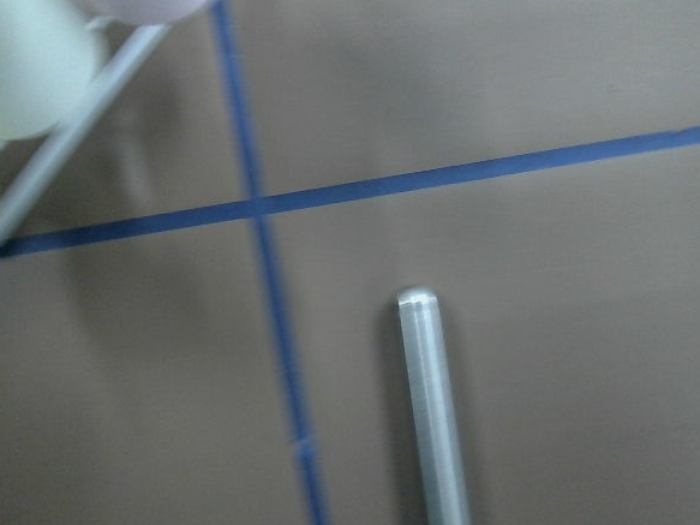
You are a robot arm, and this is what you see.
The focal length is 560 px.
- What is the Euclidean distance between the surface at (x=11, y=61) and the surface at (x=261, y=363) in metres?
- about 0.184 meters
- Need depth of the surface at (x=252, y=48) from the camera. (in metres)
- about 0.308 meters
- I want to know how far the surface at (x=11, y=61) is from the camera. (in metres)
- about 0.198 meters
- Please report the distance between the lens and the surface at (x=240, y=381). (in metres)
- about 0.312 meters
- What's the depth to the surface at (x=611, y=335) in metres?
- about 0.301 meters
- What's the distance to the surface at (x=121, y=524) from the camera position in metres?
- about 0.317 meters
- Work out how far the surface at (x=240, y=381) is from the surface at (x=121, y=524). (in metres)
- about 0.106 meters
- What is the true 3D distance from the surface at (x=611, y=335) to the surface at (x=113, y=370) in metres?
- about 0.275 meters
